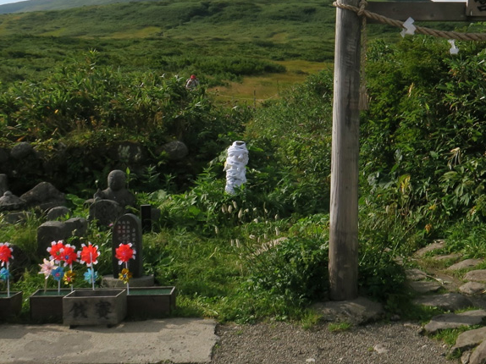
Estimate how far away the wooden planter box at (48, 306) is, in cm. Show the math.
Endpoints: (31, 319), (68, 291)
Real size: about 37.1 cm
Apparent size = sqrt((68 - 31)^2 + (319 - 291)^2) = 46 px
Focal length: about 690 px
Distance = focal length * real size / apparent size = 690 * 37.1 / 46 = 556.5 cm
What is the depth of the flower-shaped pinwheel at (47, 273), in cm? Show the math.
Endpoints: (53, 260), (43, 287)
Real size: about 23.9 cm
Apparent size = sqrt((53 - 43)^2 + (287 - 260)^2) = 29 px
Distance = focal length * real size / apparent size = 690 * 23.9 / 29 = 568.7 cm
